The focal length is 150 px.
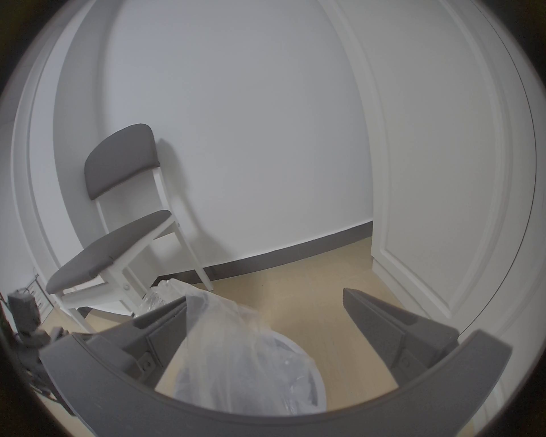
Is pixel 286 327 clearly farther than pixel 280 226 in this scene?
No

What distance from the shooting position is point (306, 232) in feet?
2.151

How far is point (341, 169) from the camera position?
56.2 cm

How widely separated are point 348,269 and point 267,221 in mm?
402

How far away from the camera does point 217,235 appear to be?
0.624m

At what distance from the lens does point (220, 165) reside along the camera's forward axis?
1.702ft

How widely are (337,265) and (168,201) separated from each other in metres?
0.736

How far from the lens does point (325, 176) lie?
0.569m

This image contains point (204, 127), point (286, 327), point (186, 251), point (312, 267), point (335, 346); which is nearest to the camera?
point (335, 346)

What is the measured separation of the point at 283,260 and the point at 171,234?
0.543 metres

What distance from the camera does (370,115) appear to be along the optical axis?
0.942 ft

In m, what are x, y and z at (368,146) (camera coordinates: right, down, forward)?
(0.413, -0.315, 0.529)

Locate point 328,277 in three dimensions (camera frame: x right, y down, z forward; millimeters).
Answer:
(230, 239, 560)

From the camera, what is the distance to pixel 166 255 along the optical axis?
24.76 inches

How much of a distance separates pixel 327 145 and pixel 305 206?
0.262m

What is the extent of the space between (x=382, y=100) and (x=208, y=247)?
2.607 feet

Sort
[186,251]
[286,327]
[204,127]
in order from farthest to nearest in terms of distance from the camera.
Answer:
[186,251] → [204,127] → [286,327]

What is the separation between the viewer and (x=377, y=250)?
436 mm

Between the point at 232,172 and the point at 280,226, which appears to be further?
the point at 280,226

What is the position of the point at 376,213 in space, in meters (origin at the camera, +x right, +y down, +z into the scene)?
(0.323, -0.017, 0.404)

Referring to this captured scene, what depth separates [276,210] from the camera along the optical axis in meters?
0.607

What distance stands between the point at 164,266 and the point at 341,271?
2.850ft

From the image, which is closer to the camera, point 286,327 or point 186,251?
point 286,327
